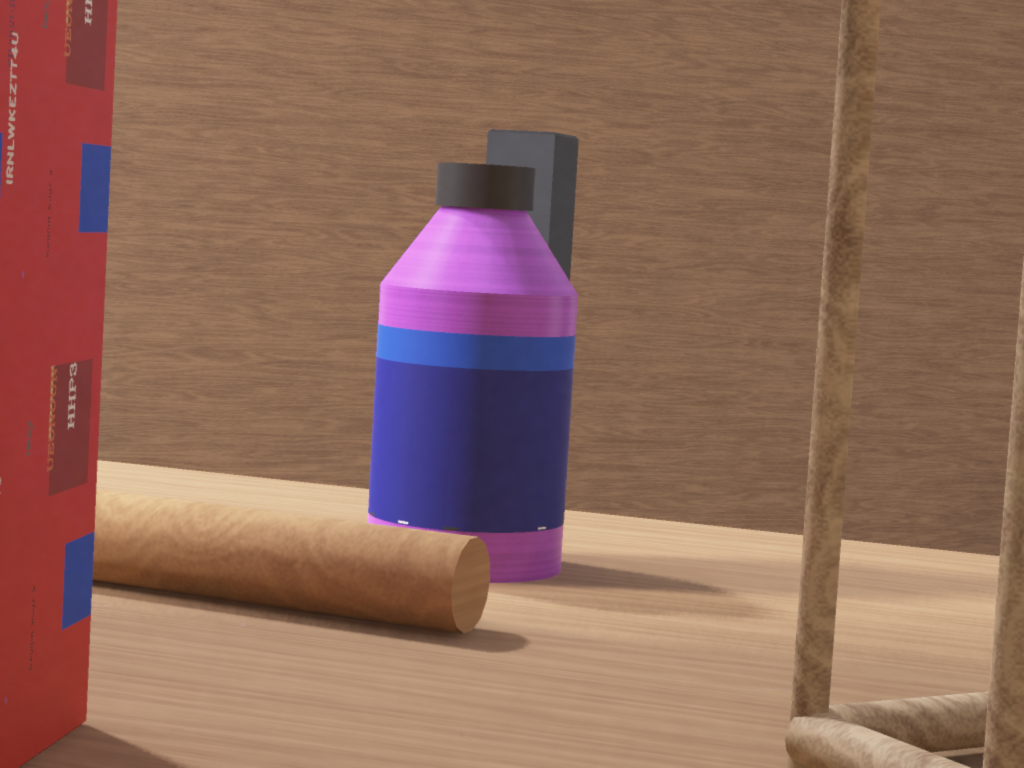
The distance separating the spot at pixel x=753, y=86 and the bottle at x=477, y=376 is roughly 3.80 m.
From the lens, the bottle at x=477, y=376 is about 0.60 m away.
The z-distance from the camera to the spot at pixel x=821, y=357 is 0.40 m.
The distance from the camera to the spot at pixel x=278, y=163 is 3.97 m.
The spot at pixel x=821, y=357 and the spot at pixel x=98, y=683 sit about 0.18 m from each other.
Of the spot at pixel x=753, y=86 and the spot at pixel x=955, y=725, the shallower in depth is the spot at pixel x=955, y=725.
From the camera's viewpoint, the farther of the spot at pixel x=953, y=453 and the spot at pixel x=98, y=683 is the spot at pixel x=953, y=453.
